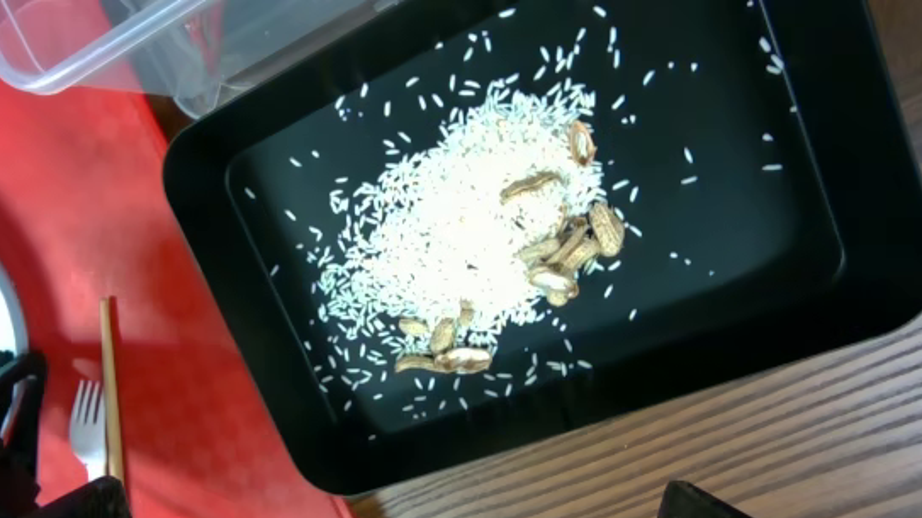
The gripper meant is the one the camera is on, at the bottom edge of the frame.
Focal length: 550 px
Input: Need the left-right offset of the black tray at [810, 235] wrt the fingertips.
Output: right 17.8 centimetres
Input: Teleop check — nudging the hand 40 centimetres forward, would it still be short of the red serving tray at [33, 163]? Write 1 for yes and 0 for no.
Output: 0
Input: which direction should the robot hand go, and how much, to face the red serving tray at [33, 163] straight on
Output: left 20.4 centimetres and up 1.5 centimetres
